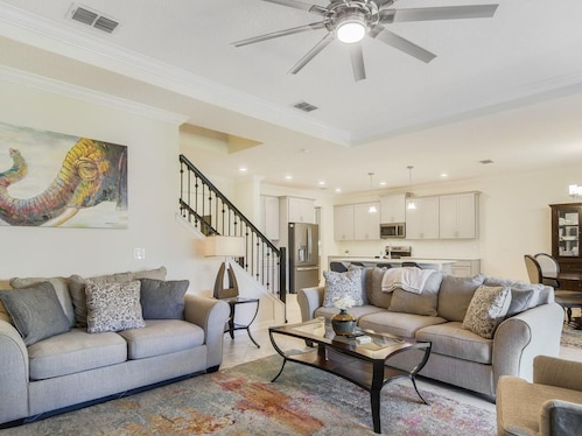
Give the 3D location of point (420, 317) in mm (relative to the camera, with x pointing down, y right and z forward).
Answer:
(1007, 1304, 3626)

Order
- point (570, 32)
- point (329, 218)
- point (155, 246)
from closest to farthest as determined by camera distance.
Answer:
1. point (570, 32)
2. point (155, 246)
3. point (329, 218)

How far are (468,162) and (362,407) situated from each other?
5.15m

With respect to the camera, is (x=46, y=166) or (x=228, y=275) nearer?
(x=46, y=166)

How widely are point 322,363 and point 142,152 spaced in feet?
9.84

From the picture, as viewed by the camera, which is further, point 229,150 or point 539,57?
point 229,150

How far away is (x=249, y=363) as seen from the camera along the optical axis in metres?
3.70

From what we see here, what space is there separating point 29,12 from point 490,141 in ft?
17.3

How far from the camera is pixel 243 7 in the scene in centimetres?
265

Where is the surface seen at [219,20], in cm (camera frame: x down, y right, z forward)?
(-149, -54, 281)

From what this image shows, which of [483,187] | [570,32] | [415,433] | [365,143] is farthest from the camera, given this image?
[483,187]

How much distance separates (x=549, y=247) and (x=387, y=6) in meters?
6.48

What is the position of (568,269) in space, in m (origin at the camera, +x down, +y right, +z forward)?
(0.94, 4.98, 6.46)

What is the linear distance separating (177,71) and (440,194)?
6740 mm

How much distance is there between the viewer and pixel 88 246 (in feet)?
12.1

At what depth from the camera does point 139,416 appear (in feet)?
8.44

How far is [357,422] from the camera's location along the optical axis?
245 centimetres

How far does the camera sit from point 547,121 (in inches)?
169

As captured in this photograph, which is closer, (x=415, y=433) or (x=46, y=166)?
(x=415, y=433)

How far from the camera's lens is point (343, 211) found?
10281 millimetres

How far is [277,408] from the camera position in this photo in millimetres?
2670

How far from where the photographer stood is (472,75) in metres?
3.64

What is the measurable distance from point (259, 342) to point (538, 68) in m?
4.13
